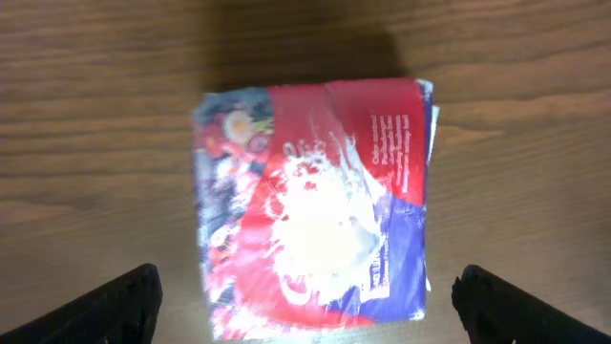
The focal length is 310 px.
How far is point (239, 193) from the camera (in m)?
0.142
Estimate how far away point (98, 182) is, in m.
0.192
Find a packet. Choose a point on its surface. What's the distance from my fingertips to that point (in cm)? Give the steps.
Where the fingertips would meet: at (305, 282), depth: about 9.5 cm
Packet: at (312, 153), depth: about 13.6 cm
Forward = object depth - fingertip depth = 13.6 - 9.5 = 4.1 cm
Right of the fingertips: about 0.3 cm
Down from the fingertips: about -4.2 cm
Straight-line distance = sqrt(forward^2 + right^2 + down^2) = sqrt(4.1^2 + 0.3^2 + (-4.2)^2) = 5.9 cm
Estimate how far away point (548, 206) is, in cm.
21.9
